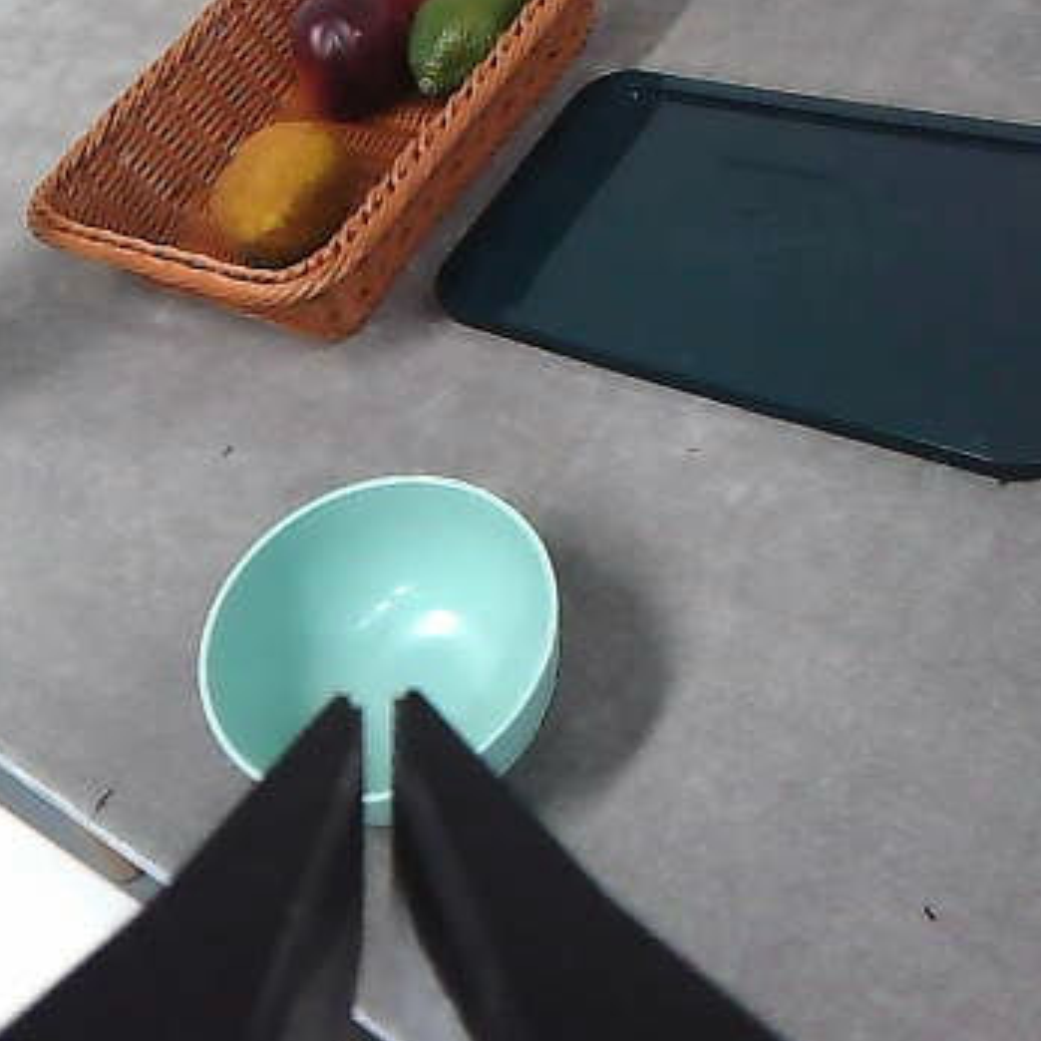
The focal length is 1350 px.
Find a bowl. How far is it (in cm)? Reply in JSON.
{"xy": [396, 584], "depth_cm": 48.2}
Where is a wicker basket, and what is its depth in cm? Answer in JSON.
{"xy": [124, 201], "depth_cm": 66.7}
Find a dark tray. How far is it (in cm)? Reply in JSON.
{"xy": [934, 285], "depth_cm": 50.9}
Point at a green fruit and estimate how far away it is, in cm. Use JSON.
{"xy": [477, 1], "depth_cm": 63.0}
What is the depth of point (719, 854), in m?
0.403
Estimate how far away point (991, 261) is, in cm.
50.7
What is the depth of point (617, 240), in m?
0.580
